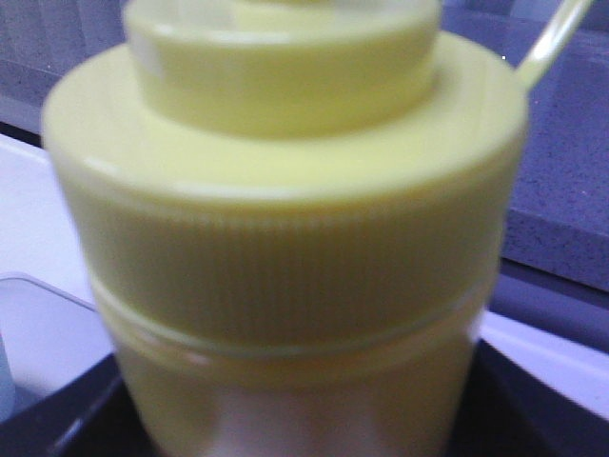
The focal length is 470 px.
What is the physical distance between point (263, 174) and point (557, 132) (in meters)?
0.43

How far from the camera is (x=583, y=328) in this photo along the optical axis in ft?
1.13

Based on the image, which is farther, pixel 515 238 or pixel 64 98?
pixel 515 238

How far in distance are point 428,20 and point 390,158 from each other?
0.93 inches

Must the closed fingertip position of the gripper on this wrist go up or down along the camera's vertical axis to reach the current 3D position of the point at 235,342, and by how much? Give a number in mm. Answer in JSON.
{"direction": "up", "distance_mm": 16}

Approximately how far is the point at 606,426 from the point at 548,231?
0.883ft

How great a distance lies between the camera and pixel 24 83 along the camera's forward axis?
0.46 meters

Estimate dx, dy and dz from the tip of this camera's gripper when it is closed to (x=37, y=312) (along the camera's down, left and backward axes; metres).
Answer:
(0.026, 0.163, -0.170)

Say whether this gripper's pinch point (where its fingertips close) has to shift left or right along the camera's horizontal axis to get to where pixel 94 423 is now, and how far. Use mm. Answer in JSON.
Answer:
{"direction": "left", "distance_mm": 30}

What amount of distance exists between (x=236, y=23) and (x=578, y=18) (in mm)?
87

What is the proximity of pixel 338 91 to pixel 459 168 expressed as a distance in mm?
25

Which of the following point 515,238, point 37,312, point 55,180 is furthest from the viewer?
point 55,180

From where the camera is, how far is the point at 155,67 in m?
0.06

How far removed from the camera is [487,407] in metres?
0.07

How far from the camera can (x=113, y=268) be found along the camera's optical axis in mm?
60

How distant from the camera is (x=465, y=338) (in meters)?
0.07

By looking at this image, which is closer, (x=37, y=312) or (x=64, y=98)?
(x=64, y=98)

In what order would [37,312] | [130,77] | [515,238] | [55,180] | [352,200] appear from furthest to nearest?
[55,180], [515,238], [37,312], [130,77], [352,200]

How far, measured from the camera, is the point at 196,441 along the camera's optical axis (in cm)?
6.3

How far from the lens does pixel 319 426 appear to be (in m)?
0.06

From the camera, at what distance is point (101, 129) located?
0.06 meters

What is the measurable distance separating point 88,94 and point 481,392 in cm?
7.4

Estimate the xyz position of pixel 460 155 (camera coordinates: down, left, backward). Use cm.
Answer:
(-1.0, -2.6, -7.6)

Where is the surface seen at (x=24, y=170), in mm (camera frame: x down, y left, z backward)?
(-47, 280, -477)

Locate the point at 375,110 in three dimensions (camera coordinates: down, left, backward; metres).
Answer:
(-0.014, -0.010, -0.063)

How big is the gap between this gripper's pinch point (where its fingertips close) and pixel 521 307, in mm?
294

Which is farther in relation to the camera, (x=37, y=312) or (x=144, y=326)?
(x=37, y=312)
